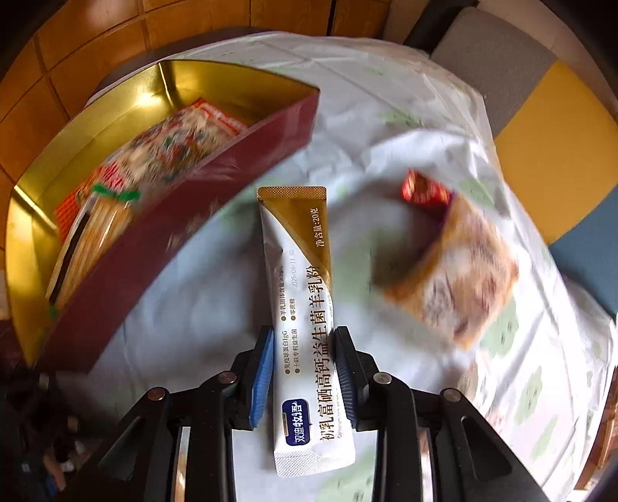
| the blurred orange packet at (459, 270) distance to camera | 11 cm |
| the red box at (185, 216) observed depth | 11 cm |
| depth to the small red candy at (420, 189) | 16 cm |
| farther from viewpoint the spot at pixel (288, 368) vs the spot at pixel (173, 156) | the spot at pixel (173, 156) |
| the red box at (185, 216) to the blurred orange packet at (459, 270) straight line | 15 cm |
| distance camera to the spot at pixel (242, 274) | 14 cm |
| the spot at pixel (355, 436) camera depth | 11 cm |
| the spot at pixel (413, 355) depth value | 13 cm |
